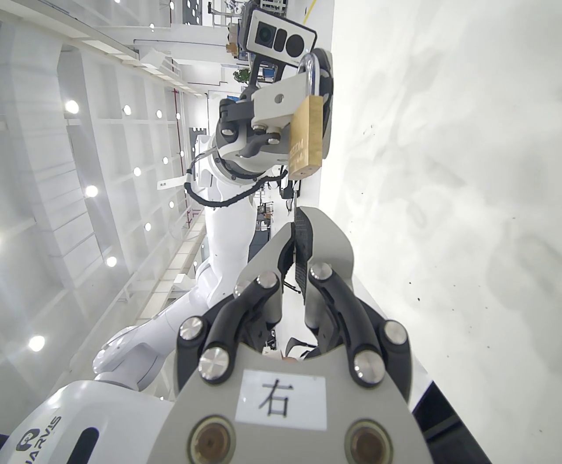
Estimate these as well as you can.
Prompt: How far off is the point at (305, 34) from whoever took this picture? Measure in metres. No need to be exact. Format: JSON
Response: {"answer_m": 0.22}

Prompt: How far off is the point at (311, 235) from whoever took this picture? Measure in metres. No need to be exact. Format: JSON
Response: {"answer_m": 0.12}

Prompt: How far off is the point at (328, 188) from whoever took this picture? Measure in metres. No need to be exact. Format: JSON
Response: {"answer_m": 0.53}

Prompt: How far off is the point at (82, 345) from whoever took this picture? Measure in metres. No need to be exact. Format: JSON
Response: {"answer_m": 3.98}

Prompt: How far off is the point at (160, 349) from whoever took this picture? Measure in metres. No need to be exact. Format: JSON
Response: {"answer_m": 0.46}

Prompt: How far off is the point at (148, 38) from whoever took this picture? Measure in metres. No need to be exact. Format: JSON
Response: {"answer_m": 5.03}

